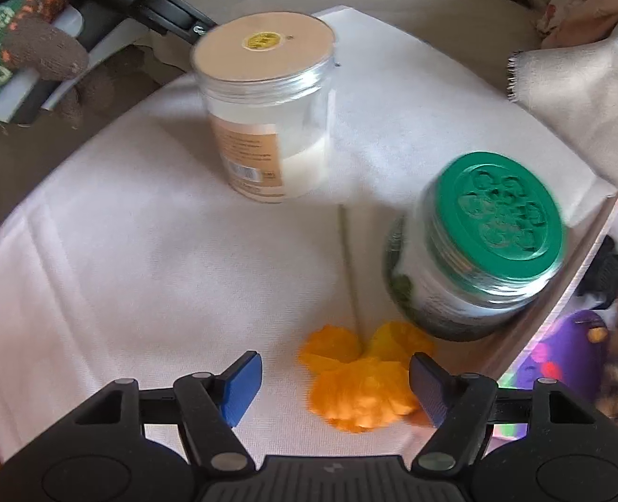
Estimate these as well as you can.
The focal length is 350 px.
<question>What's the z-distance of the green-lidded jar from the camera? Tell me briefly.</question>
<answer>About 0.125 metres from the camera.</answer>
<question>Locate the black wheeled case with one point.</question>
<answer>I don't see the black wheeled case anywhere in the frame.</answer>
